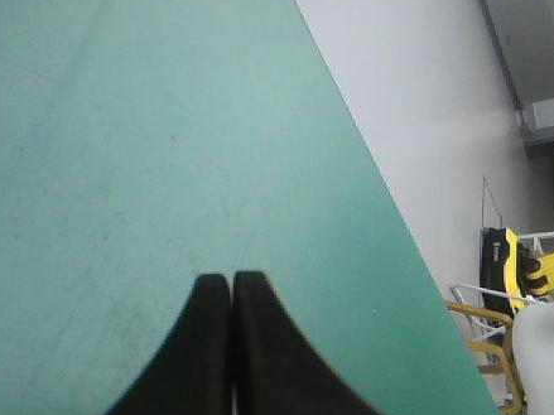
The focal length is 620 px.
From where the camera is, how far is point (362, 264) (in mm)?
617

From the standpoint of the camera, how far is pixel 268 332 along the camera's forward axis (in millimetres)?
94

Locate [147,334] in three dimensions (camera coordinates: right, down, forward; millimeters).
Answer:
(-69, 68, 336)

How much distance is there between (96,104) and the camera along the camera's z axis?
0.33 m

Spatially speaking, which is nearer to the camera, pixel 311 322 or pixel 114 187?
pixel 114 187

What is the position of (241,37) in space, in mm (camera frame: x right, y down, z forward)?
(-27, -133, 476)

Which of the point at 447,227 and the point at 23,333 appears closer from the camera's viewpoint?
the point at 23,333

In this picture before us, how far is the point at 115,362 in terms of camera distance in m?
0.31

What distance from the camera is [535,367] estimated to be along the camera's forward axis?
2.66 m

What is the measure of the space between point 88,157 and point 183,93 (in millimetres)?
102

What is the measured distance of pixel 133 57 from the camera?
35.9 centimetres

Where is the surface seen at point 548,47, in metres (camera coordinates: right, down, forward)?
(2.143, -1.283, 5.107)

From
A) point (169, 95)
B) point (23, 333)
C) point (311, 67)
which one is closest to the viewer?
point (23, 333)

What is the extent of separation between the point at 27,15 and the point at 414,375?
548 mm

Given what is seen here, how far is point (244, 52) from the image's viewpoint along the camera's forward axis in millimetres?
476

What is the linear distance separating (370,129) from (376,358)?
6.819ft

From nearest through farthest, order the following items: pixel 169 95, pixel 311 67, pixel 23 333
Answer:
pixel 23 333 → pixel 169 95 → pixel 311 67

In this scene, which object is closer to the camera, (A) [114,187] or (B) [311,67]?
(A) [114,187]

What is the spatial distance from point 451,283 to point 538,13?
9.062 feet

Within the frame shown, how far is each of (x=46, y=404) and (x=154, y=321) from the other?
0.08 m

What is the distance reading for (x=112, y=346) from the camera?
313mm

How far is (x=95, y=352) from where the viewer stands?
0.30 m

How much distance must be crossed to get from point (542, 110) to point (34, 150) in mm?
5859
